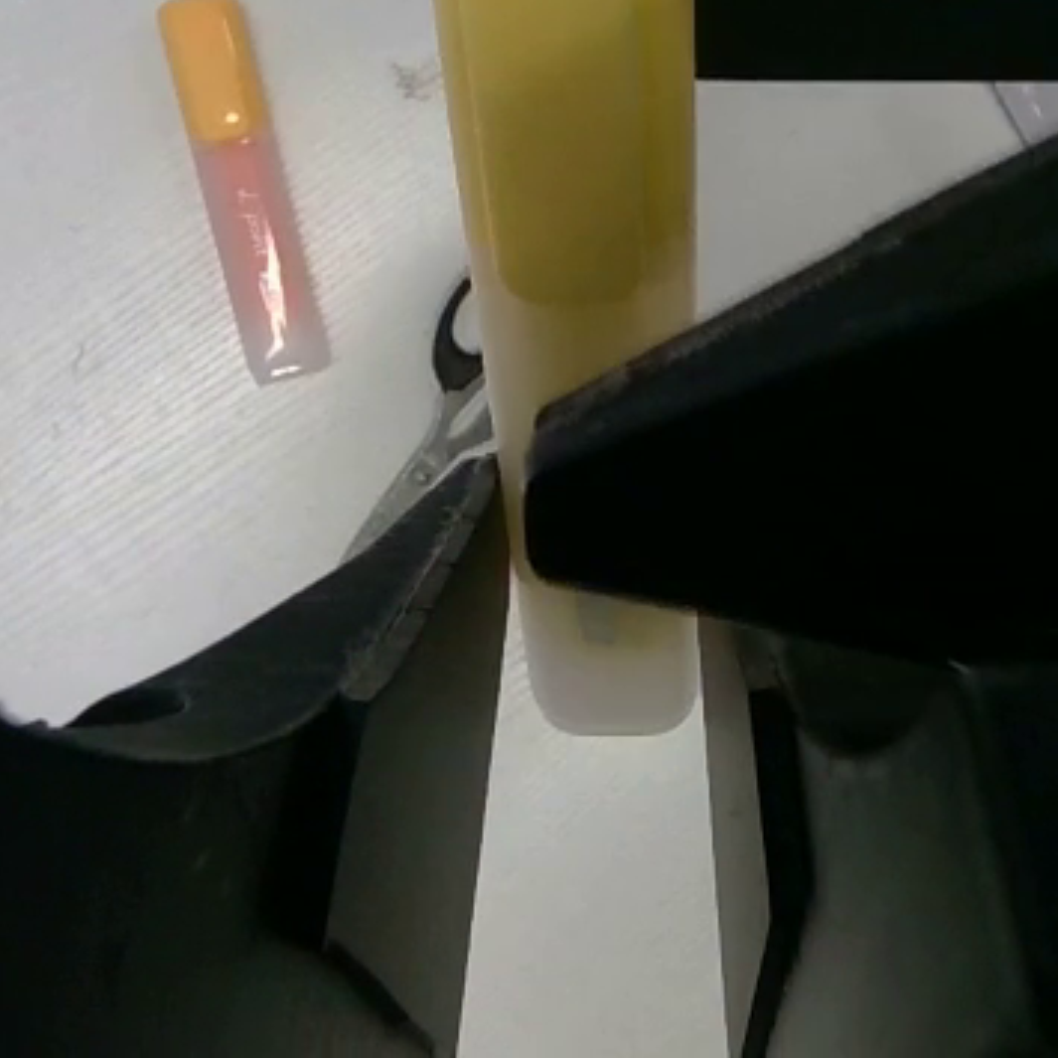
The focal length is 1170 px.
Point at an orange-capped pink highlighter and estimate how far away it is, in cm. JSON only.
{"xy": [207, 43], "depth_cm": 34.5}
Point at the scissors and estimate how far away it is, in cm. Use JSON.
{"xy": [460, 433], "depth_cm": 37.4}
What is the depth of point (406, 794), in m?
0.08
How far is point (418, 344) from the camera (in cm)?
37.1
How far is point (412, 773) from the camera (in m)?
0.08
